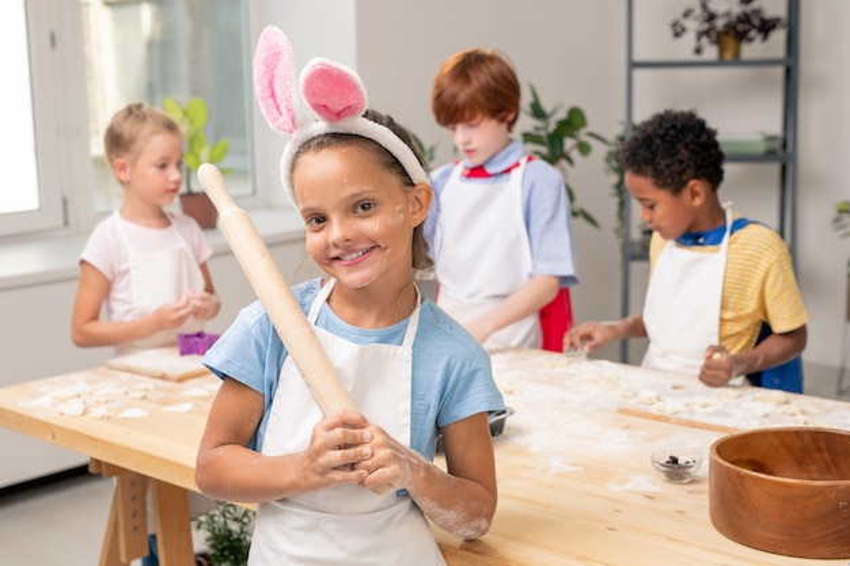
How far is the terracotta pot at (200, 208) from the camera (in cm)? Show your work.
Opposite edges: (179, 195), (216, 225)
True size ≈ 18.0 cm
Apparent size = √((216 - 179)² + (225 - 195)²) = 48 px
Focal length ≈ 1170 px
Depth = focal length × true size / apparent size = 1170 × 18.0 / 48 = 438.8 cm
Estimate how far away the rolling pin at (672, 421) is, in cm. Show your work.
Opposite edges: (617, 409), (737, 432)
True size ≈ 21.6 cm
Apparent size = √((737 - 617)² + (432 - 409)²) = 122 px
Depth = focal length × true size / apparent size = 1170 × 21.6 / 122 = 207.1 cm
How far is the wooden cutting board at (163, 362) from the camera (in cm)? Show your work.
Opposite edges: (118, 356), (206, 373)
True size ≈ 19.1 cm
Apparent size = √((206 - 118)² + (373 - 356)²) = 90 px
Depth = focal length × true size / apparent size = 1170 × 19.1 / 90 = 248.3 cm
